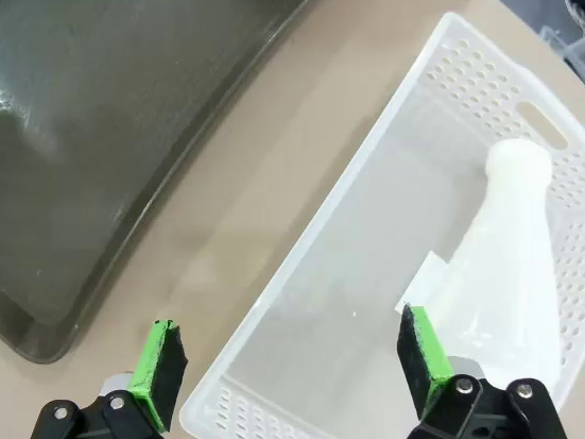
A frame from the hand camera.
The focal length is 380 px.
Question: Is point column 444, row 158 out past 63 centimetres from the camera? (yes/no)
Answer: no

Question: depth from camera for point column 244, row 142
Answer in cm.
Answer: 25.3 centimetres

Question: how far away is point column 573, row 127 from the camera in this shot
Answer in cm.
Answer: 21.7 centimetres

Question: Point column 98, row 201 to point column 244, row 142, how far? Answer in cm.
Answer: 10.5 centimetres

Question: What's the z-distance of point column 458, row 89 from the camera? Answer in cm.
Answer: 26.0 centimetres

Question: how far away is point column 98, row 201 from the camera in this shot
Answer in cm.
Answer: 23.0 centimetres

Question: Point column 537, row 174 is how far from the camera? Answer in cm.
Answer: 22.6 centimetres

